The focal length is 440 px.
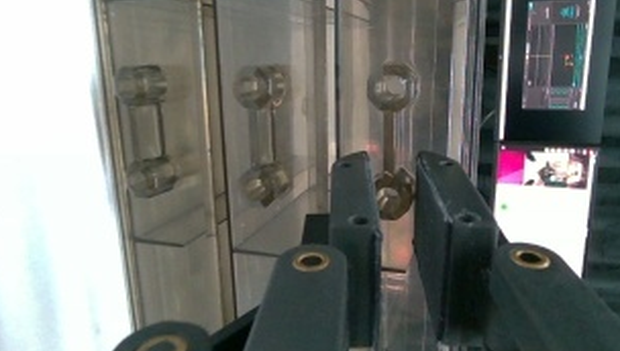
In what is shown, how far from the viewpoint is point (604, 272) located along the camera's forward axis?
175.2cm

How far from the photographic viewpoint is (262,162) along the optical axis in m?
0.121

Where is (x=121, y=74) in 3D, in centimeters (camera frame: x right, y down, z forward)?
(-4.9, -2.7, 12.1)

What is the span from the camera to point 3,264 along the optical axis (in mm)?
113

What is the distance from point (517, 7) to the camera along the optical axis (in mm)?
1360

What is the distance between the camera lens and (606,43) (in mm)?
1305

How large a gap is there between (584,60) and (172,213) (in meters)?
1.561

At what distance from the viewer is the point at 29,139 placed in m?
0.116

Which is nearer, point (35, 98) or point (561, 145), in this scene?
point (35, 98)

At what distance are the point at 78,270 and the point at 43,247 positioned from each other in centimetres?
1.4

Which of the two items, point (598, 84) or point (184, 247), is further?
point (598, 84)

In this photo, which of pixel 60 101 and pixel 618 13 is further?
pixel 618 13

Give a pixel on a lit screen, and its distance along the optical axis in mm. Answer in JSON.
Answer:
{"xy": [555, 56], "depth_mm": 1353}

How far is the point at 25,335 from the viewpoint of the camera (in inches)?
4.75

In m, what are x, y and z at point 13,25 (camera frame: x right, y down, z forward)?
(-0.069, -0.035, 0.109)

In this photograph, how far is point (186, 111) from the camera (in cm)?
12.5

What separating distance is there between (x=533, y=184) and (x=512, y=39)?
0.500 m

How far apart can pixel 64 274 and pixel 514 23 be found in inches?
60.56
